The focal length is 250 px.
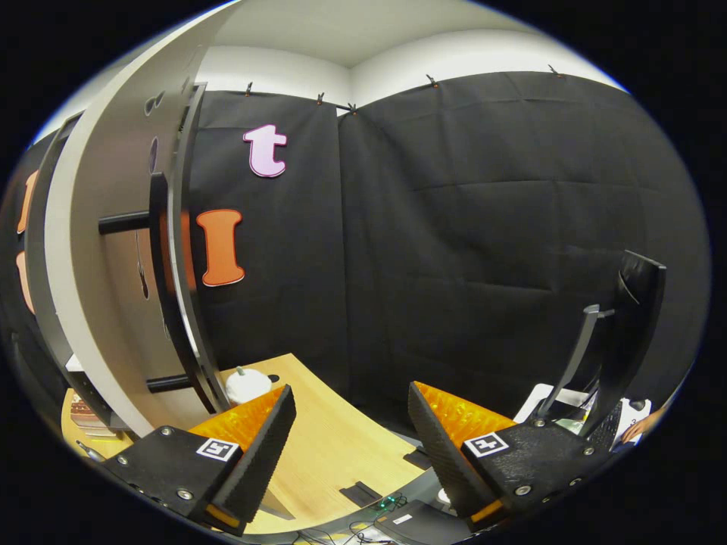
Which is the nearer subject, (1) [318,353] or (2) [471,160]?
(2) [471,160]

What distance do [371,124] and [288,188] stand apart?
0.545 m

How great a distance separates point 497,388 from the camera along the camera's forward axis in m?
0.663

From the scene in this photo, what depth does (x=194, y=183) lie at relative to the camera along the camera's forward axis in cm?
69.3

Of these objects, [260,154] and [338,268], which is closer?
[260,154]

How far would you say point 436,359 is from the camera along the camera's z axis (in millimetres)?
859

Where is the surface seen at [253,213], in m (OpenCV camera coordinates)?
(-0.444, -0.274, 0.875)

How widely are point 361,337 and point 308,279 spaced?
0.431 m

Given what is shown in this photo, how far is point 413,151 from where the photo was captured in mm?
829

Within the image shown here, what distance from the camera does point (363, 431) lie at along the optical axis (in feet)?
1.660

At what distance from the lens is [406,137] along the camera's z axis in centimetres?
83.5

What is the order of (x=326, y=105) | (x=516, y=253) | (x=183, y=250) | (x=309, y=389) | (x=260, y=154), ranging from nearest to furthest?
(x=183, y=250), (x=516, y=253), (x=309, y=389), (x=260, y=154), (x=326, y=105)

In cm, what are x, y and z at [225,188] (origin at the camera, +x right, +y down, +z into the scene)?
(-54.0, -38.5, 78.0)

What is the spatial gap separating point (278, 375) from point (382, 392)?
0.580 metres

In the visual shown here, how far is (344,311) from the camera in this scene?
119.5 cm

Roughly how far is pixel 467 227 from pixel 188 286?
783 mm

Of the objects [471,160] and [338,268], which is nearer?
[471,160]

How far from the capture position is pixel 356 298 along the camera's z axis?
1.173 metres

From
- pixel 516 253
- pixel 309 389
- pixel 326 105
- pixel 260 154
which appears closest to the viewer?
pixel 516 253

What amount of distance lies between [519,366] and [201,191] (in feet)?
4.412

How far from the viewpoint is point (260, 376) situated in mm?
575

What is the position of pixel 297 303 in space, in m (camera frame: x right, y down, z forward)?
(-0.297, 0.157, 1.040)

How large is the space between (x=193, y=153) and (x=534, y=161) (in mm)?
1198
